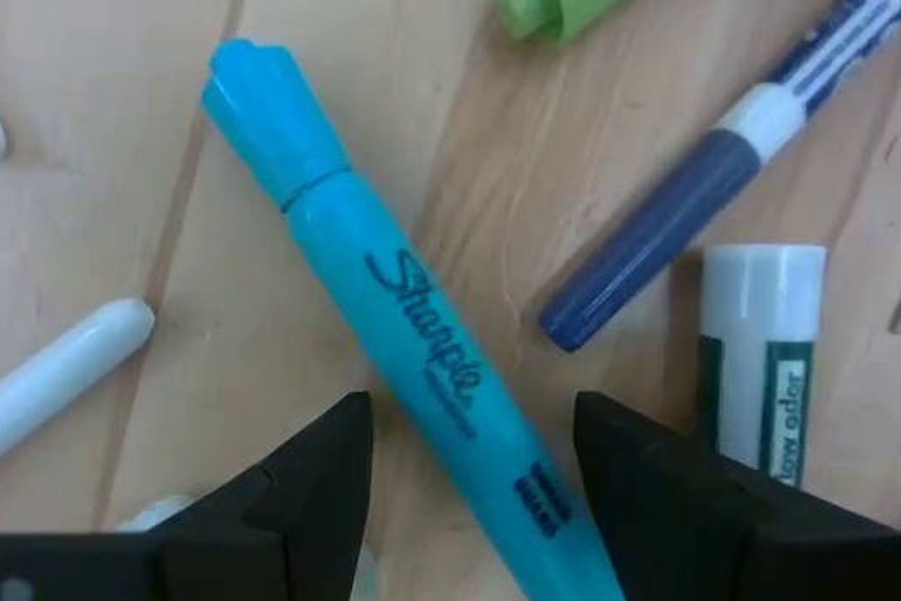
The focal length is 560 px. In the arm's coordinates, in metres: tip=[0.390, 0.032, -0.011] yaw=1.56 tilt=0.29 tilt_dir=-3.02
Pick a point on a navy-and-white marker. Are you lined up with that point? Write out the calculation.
Navy-and-white marker: pixel (713, 173)
Where the gripper would land: (474, 407)
Offset right in the image: about 0.039 m
Offset up in the image: about 0.043 m
Image right, in the arm's axes = (cos(yaw), sin(yaw)) = (cos(1.56), sin(1.56)) = (0.011, 1.000)
Image up, in the arm's axes = (-sin(yaw), cos(yaw)) = (-1.000, 0.011)
Move = offset right * image right + offset up * image up = 0.039 * (0.011, 1.000) + 0.043 * (-1.000, 0.011) = (-0.043, 0.039) m
Target = tip + move = (0.390, 0.032) + (-0.043, 0.039) = (0.347, 0.071) m
Length of the move = sqrt((-0.043)^2 + 0.039^2) = 0.058 m
Lined up (within 0.02 m)? 0.058 >= 0.02, so no
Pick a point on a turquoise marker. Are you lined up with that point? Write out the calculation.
Turquoise marker: pixel (418, 373)
Where the gripper would land: (474, 407)
Offset right in the image: about -0.010 m
Offset up in the image: about 0.011 m
Image right, in the arm's axes = (cos(yaw), sin(yaw)) = (cos(1.56), sin(1.56)) = (0.011, 1.000)
Image up, in the arm's axes = (-sin(yaw), cos(yaw)) = (-1.000, 0.011)
Move = offset right * image right + offset up * image up = -0.010 * (0.011, 1.000) + 0.011 * (-1.000, 0.011) = (-0.011, -0.010) m
Target = tip + move = (0.390, 0.032) + (-0.011, -0.010) = (0.379, 0.022) m
Length of the move = sqrt((-0.011)^2 + (-0.010)^2) = 0.015 m
Lined up (within 0.02 m)? 0.015 < 0.02, so yes
